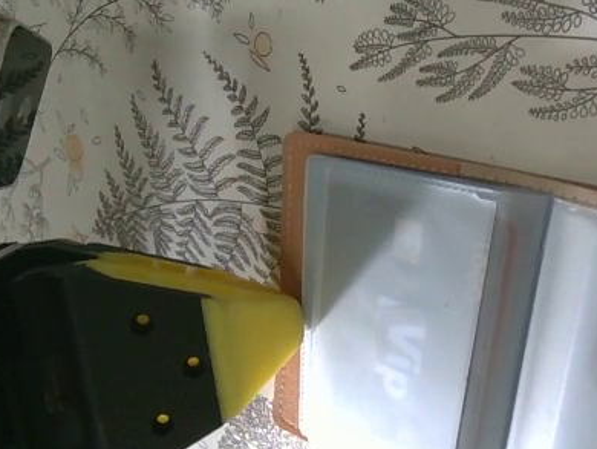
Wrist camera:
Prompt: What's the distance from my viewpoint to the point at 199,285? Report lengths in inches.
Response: 6.8 inches

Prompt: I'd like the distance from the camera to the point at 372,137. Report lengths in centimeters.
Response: 17.1 centimeters

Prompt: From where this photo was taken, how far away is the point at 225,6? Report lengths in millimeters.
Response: 201 millimeters

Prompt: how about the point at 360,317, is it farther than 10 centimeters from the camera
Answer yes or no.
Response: Yes

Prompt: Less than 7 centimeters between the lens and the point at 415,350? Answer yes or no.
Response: No

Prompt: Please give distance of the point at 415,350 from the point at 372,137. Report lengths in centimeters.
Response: 6.1 centimeters

